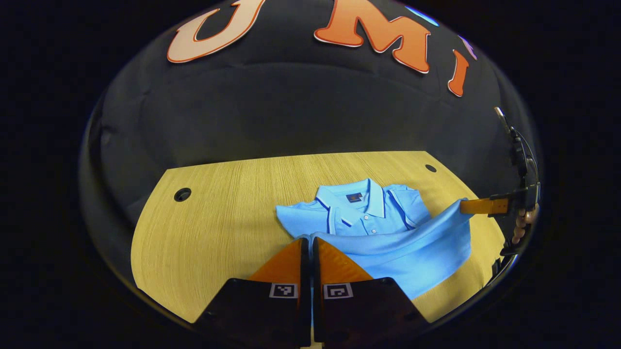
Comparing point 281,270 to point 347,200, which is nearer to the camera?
point 281,270

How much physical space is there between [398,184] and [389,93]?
0.30 meters

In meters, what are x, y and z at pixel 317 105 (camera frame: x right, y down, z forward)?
(0.018, -0.197, 0.341)

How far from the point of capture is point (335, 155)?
49.0 centimetres

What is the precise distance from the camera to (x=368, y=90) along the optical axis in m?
0.32

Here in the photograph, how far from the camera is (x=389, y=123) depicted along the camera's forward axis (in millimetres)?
423

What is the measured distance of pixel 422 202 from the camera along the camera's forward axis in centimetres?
32.0

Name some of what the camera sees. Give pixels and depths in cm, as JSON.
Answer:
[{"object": "light blue polo shirt", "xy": [368, 218], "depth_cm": 29.0}, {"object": "wooden table", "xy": [218, 232], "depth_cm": 24.3}]

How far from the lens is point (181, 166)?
39.2 cm

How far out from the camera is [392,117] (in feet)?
1.32

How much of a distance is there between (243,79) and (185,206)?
359 millimetres

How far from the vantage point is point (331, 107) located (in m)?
0.35

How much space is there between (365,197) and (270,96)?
0.34 m

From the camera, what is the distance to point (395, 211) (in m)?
0.31

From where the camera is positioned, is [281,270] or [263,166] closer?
[281,270]

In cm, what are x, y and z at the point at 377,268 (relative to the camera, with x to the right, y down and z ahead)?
(9.2, 14.4, 16.3)

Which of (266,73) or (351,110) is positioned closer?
(266,73)

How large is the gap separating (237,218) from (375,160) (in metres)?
0.45
